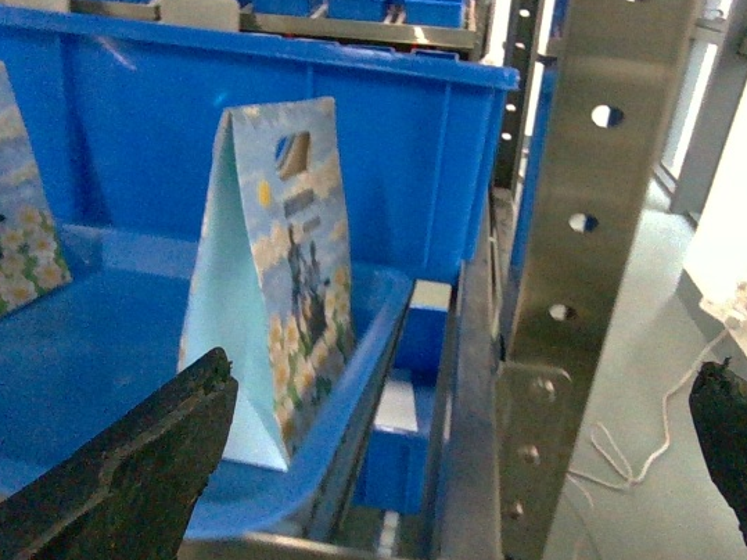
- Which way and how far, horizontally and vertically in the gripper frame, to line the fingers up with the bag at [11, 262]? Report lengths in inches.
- Move 10.5 inches left and 4.6 inches down.
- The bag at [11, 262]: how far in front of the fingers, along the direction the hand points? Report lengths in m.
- 0.218 metres more.
